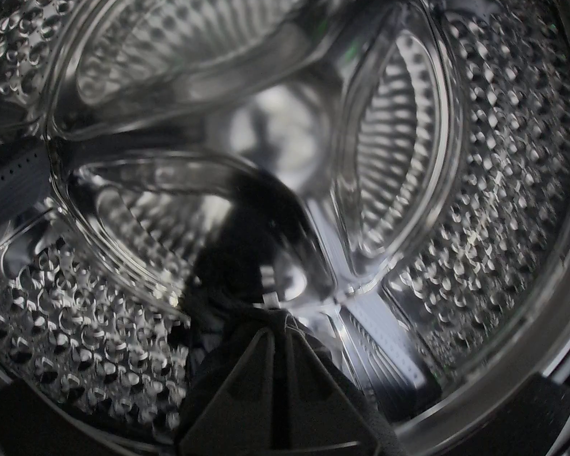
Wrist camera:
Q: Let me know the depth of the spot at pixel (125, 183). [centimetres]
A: 15
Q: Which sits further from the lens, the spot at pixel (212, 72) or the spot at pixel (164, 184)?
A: spot at pixel (164, 184)
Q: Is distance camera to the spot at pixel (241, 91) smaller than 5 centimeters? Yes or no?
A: no
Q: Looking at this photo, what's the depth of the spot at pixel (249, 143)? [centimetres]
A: 16
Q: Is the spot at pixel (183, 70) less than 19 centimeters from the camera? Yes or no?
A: yes
